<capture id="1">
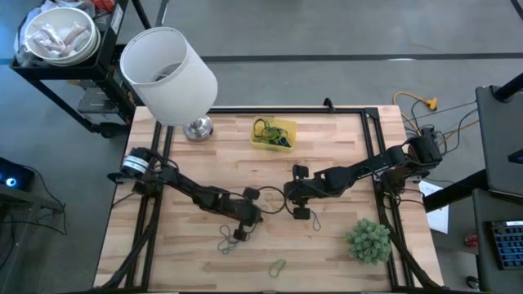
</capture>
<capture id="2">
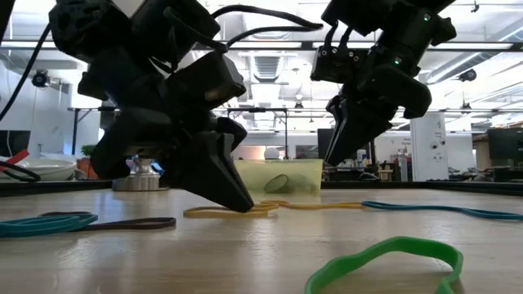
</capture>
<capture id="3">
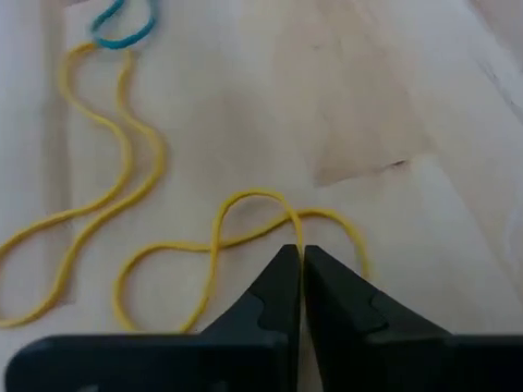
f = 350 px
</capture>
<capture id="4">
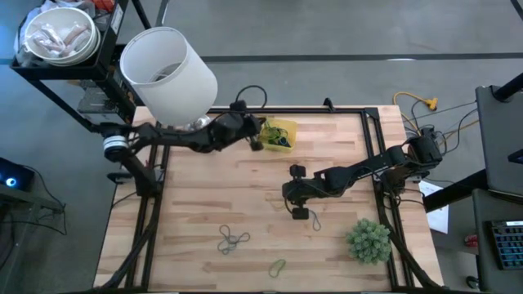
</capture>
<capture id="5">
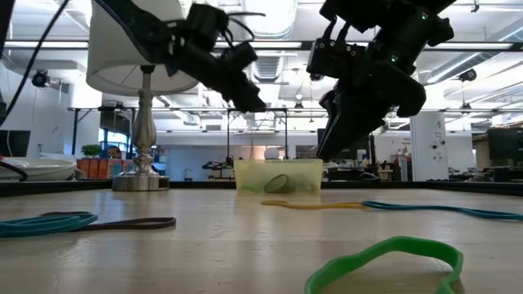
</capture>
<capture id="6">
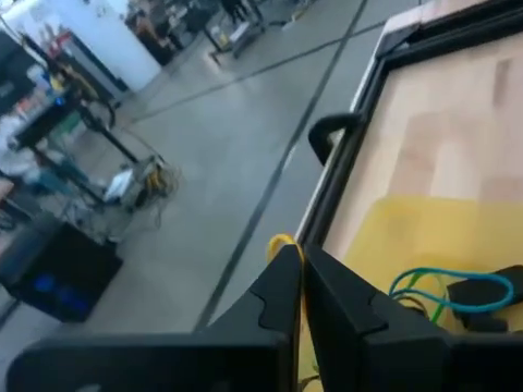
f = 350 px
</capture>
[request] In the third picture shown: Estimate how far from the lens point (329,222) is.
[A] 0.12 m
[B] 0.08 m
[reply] A
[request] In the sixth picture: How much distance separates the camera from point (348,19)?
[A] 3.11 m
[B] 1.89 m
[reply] A
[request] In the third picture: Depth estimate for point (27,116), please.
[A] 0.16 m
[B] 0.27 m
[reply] A
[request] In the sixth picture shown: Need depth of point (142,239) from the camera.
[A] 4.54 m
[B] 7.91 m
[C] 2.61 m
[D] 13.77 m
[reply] C
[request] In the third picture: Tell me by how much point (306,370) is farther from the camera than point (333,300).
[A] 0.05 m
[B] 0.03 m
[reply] B
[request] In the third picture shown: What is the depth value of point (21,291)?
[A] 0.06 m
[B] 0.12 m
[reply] B
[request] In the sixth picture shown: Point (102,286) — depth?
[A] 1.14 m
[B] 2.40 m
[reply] B
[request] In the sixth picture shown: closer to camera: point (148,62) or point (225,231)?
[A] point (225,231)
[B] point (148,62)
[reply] A
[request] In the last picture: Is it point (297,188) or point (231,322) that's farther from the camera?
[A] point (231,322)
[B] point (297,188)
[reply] B
